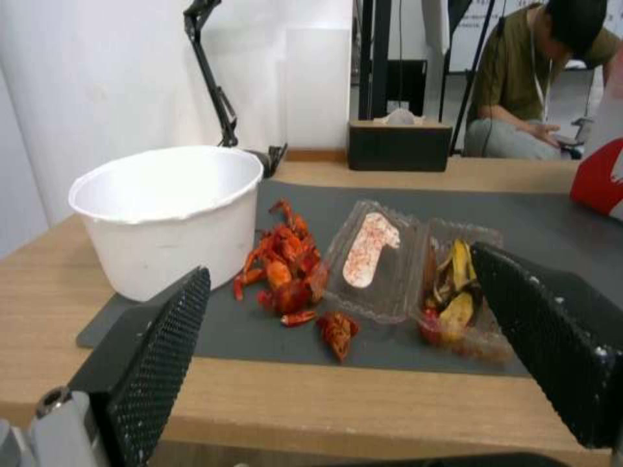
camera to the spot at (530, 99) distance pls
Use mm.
It's 1598 millimeters away.
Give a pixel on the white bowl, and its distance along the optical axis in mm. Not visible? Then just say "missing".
(165, 217), 308 millimeters
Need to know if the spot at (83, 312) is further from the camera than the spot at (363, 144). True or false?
false
